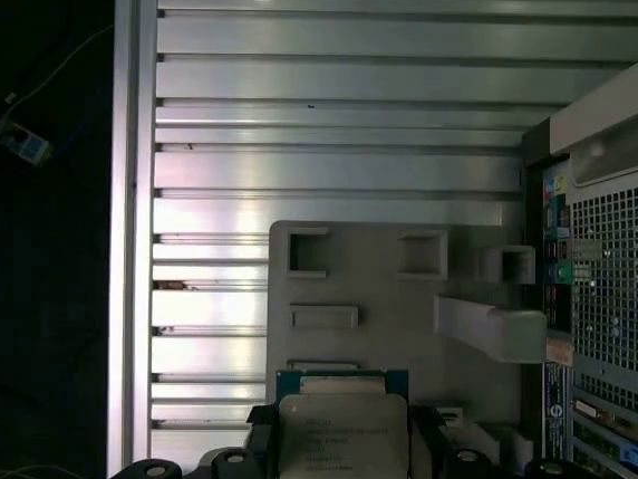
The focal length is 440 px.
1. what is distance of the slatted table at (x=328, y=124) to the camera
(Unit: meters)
0.390 meters
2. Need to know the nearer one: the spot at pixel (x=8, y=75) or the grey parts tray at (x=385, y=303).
the grey parts tray at (x=385, y=303)
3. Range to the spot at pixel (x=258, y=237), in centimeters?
38.1 centimeters
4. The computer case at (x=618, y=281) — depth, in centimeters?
28.1 centimeters
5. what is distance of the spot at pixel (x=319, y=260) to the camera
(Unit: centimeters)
37.5 centimeters
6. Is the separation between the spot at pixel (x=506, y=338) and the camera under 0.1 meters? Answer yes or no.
no
